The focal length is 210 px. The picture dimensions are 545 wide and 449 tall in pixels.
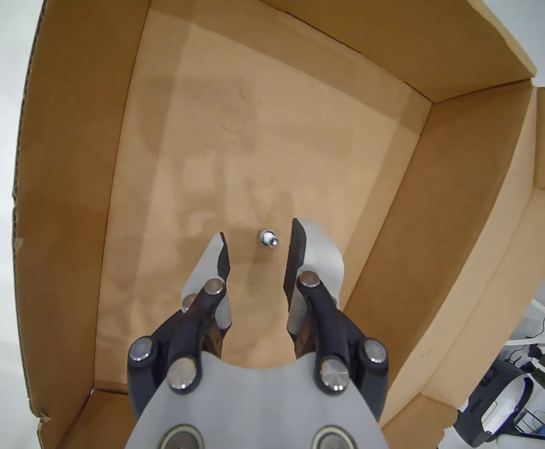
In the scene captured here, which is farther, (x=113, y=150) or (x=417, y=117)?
(x=417, y=117)

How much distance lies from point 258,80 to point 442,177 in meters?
0.144

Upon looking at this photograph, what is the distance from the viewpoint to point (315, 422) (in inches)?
1.93

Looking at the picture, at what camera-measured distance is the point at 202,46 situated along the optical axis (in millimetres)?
115

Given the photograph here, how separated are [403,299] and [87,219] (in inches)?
8.23

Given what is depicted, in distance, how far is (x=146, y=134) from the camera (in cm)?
12.2

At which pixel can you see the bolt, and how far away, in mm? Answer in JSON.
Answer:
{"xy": [268, 239], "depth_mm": 155}

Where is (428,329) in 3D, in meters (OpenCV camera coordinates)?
(0.107, 0.067, 0.132)

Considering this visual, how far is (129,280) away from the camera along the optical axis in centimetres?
14.8

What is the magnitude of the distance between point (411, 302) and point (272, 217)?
0.374 feet

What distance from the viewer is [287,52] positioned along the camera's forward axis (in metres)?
0.124

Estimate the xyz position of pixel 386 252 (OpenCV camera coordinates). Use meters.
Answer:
(0.098, 0.021, 0.167)

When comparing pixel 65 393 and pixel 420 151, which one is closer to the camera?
pixel 65 393

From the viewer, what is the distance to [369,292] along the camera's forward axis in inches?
6.79

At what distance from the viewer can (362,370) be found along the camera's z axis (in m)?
0.063

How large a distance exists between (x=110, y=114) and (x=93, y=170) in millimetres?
32

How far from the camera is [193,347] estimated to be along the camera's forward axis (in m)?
0.064

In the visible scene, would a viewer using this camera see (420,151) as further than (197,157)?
Yes
